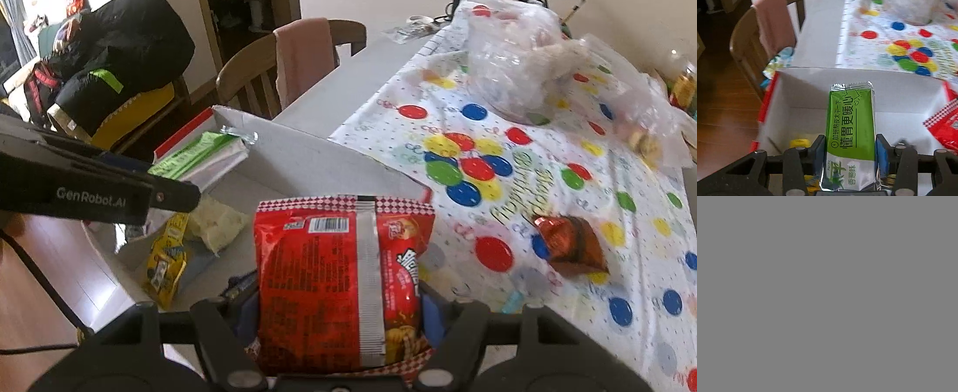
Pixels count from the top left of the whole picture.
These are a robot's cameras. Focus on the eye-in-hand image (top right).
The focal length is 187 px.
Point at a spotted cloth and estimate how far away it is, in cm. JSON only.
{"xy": [939, 48], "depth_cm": 49.2}
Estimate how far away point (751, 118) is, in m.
1.148
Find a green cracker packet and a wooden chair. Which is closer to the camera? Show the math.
Green cracker packet: at (852, 123), depth: about 14.6 cm
Wooden chair: at (752, 45), depth: about 59.9 cm
Compare the depths: 14.6 < 59.9
Answer: green cracker packet
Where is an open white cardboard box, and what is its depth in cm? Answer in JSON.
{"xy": [802, 88], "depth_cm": 30.7}
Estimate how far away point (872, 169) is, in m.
0.123
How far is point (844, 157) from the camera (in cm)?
13.2
